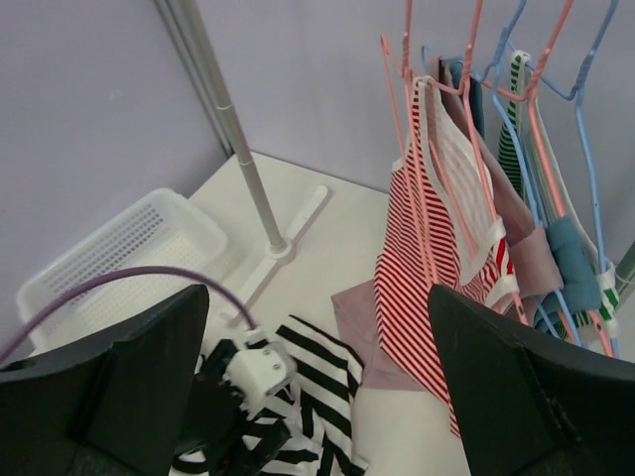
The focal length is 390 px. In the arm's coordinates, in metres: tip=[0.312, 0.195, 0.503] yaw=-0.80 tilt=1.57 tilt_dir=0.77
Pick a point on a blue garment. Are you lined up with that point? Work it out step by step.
Blue garment: at (454, 66)
Where the gripper would land if it went straight down: below the picture
Offset right in the picture ≈ 0.129 m
Offset up in the picture ≈ 0.322 m
Picture right, in the arm's axes = (cos(yaw), sin(yaw)) = (cos(-0.80), sin(-0.80)) = (0.697, -0.717)
Picture up, in the arm's axes = (-sin(yaw), cos(yaw)) = (0.717, 0.697)
Move = offset right * picture right + offset up * picture up = 0.129 * (0.697, -0.717) + 0.322 * (0.717, 0.697) = (0.321, 0.132) m
New position = tip + move = (0.312, 0.195) + (0.321, 0.132) = (0.633, 0.327) m
Distance to move = sqrt(0.321^2 + 0.132^2) = 0.347 m
Lined up (within 0.02 m)? 0.347 >= 0.02, so no
